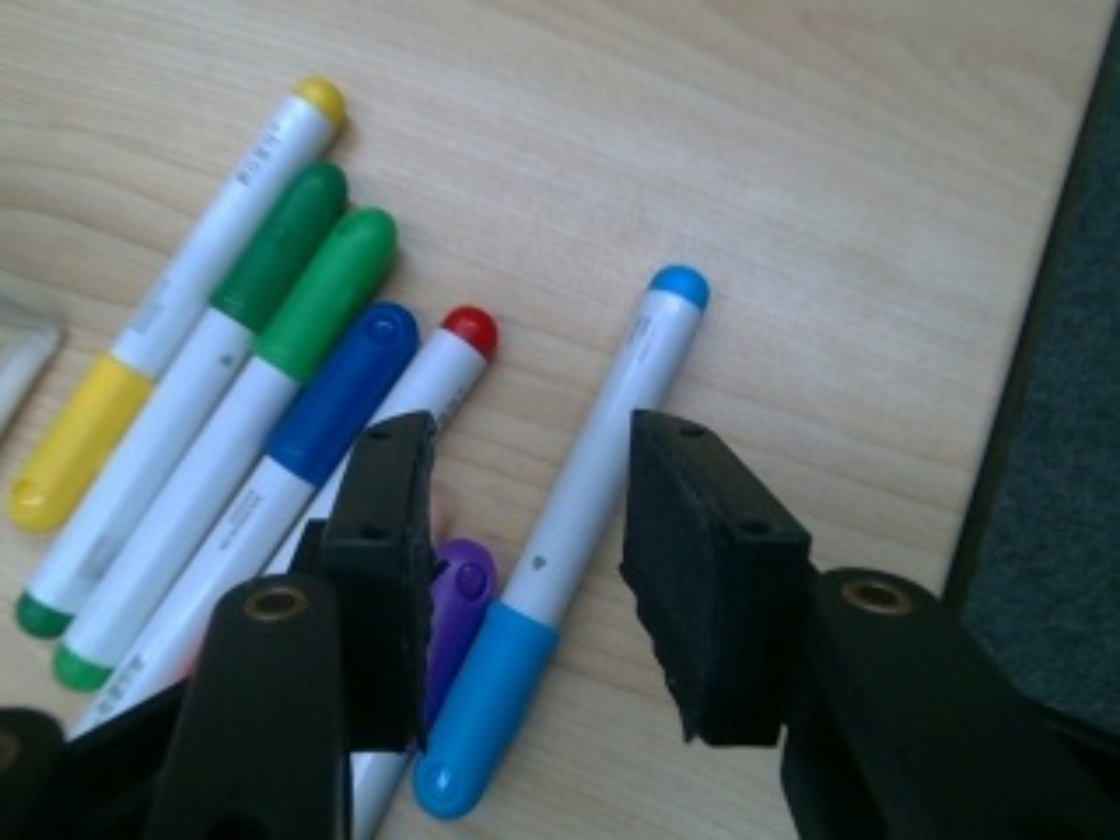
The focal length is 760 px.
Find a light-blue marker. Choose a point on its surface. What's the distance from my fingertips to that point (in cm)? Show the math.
Where the fingertips would meet: at (524, 464), depth ≈ 11.2 cm
Light-blue marker: at (561, 561), depth ≈ 17.1 cm
Ahead = object depth − fingertip depth = 17.1 − 11.2 = 5.9 cm
Right of the fingertips ≈ 1.3 cm
Down from the fingertips ≈ 2.5 cm
Total distance = √(ahead² + right² + down²) = √(5.9² + 1.3² + 2.5²) = 6.5 cm
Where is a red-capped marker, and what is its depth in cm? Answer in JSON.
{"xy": [453, 358], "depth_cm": 18.0}
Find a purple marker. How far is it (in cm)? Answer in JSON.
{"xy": [460, 607], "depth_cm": 17.0}
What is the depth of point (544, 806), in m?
0.173
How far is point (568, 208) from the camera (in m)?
0.198
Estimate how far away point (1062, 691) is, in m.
0.756
